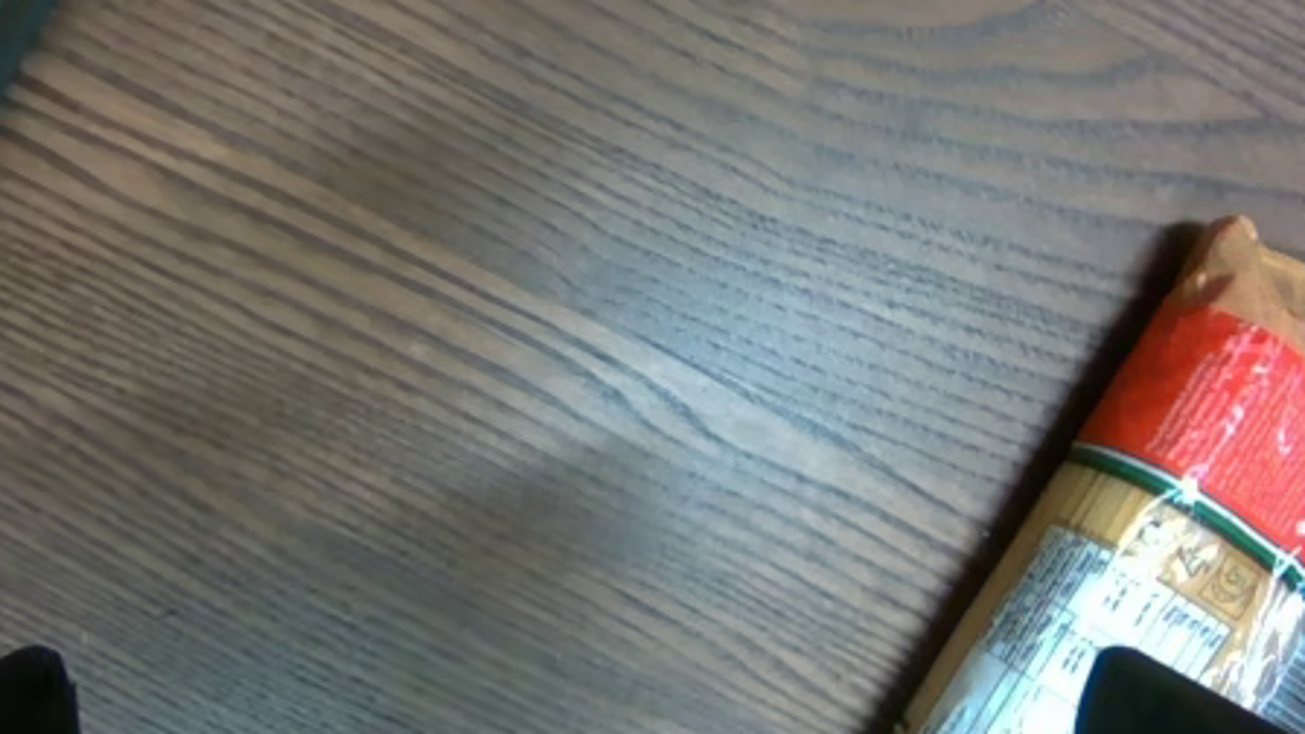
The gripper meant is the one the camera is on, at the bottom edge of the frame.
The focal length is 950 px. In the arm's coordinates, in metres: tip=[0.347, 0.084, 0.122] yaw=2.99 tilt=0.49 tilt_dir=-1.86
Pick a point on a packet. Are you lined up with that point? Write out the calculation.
Packet: at (1259, 505)
Where the gripper would land: (514, 521)
Error right in the image ≈ 0.161 m
Error up in the image ≈ 0.007 m
Image right, in the arm's axes = (cos(yaw), sin(yaw)) = (cos(2.99), sin(2.99)) = (-0.989, 0.151)
Image up, in the arm's axes = (-sin(yaw), cos(yaw)) = (-0.151, -0.989)
Move = error right * image right + error up * image up = 0.161 * (-0.989, 0.151) + 0.007 * (-0.151, -0.989) = (-0.160, 0.017) m
Goal = tip + move = (0.347, 0.084) + (-0.160, 0.017) = (0.187, 0.101) m
Distance to move = sqrt((-0.160)^2 + 0.017^2) = 0.161 m
Lined up (within 0.02 m)? 0.161 >= 0.02, so no
